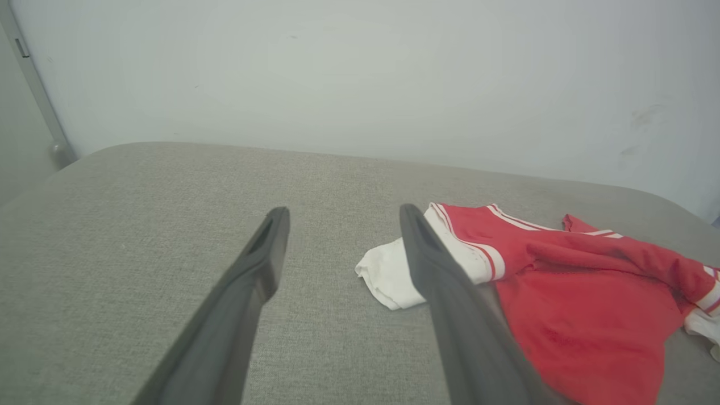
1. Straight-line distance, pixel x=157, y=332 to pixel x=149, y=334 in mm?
5 millimetres.
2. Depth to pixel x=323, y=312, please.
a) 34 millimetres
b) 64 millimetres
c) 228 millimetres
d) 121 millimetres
c
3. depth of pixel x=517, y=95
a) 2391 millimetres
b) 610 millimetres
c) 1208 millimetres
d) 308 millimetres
b
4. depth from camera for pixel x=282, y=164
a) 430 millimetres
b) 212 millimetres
a
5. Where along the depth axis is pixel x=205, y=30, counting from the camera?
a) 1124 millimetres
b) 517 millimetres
b
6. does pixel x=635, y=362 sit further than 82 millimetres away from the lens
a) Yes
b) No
a
